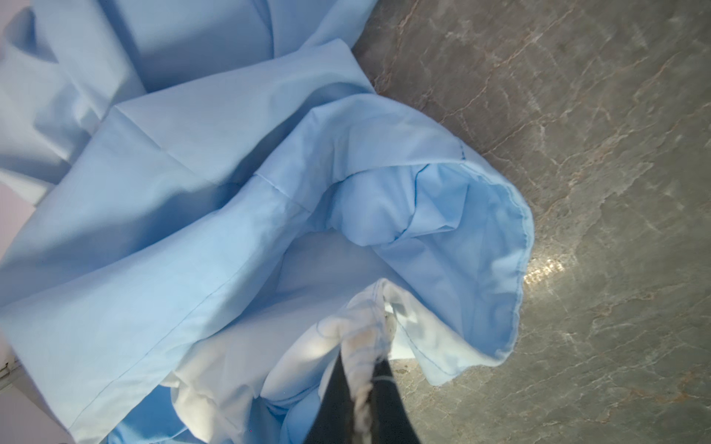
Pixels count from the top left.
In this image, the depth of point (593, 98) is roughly 13.2 cm.
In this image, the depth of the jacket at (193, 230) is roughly 11.3 cm.
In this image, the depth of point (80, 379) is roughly 12.3 cm.
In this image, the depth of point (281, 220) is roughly 12.4 cm.
